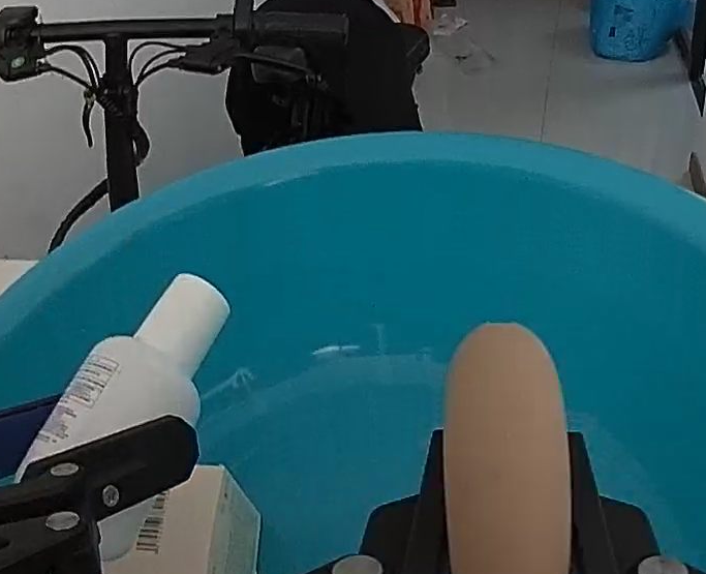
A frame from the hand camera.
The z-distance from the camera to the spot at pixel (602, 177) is 216 millimeters.
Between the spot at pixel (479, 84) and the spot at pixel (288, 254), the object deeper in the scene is the spot at pixel (479, 84).
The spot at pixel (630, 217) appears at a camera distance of 203 millimeters.
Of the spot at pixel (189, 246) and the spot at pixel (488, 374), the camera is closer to the spot at pixel (488, 374).
